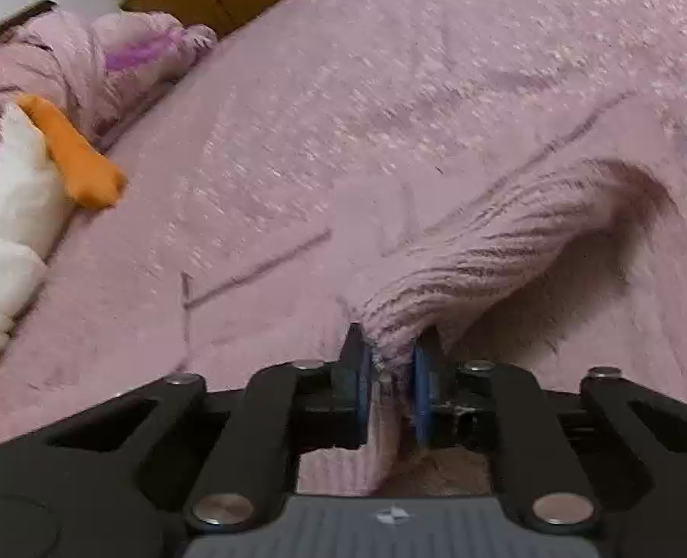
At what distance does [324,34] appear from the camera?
721 millimetres

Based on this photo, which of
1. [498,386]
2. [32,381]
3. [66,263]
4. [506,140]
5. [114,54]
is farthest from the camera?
[114,54]

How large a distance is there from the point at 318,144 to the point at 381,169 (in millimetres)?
112

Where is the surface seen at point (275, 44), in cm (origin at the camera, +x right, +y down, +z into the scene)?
(-12.1, -38.9, 90.0)

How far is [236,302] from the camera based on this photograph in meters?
0.344

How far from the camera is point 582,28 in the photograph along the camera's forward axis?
31.9 centimetres

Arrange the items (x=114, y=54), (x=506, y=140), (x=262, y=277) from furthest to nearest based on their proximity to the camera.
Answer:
1. (x=114, y=54)
2. (x=262, y=277)
3. (x=506, y=140)

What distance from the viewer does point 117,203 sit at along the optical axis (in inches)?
30.49

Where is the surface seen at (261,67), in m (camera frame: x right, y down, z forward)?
(-0.130, -0.318, 0.821)

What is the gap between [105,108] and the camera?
1.206m

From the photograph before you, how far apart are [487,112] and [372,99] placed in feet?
0.483

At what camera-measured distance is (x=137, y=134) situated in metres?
1.097

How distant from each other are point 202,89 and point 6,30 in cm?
118.1

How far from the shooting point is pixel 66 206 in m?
0.873

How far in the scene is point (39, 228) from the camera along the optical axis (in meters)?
0.788

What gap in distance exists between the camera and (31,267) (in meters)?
0.699

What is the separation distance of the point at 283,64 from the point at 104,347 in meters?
0.471

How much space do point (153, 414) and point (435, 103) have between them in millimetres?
334

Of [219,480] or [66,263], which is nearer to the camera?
[219,480]

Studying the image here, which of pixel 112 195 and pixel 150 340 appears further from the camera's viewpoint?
pixel 112 195

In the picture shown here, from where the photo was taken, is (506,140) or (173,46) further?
(173,46)

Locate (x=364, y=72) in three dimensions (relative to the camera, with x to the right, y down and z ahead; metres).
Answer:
(0.018, -0.190, 0.505)

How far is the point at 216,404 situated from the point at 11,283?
717 mm
